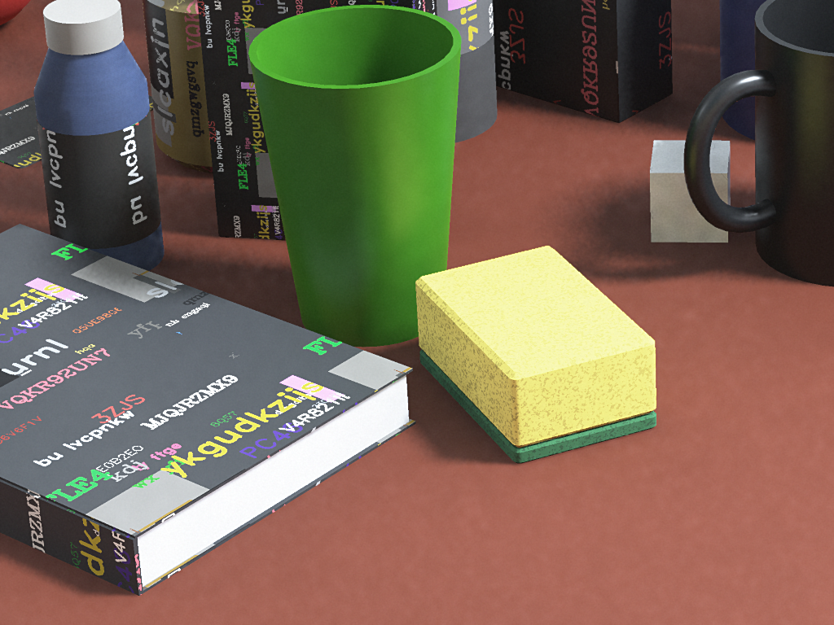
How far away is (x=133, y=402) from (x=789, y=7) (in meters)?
0.311

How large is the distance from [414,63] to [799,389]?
193 mm

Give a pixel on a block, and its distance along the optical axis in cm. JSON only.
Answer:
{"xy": [675, 197], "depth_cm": 125.6}

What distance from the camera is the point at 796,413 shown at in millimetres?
1139

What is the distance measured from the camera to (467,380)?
3.750ft

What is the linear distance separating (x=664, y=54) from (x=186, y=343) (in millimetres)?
315

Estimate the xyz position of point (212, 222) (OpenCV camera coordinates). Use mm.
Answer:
(-84, -37, 1304)

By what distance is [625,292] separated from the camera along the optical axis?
4.034 ft

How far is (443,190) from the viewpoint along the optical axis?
1.184 meters

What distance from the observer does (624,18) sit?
1350mm

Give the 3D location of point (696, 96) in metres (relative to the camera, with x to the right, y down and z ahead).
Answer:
(0.123, -0.095, 1.390)

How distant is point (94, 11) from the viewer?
1.227 metres

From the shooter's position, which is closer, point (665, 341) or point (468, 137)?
point (665, 341)

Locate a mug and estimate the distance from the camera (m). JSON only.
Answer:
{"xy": [781, 142], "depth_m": 1.211}

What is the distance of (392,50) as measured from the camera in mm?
1209

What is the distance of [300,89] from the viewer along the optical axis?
1144mm

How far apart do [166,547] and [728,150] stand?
12.84 inches

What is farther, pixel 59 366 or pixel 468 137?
pixel 468 137
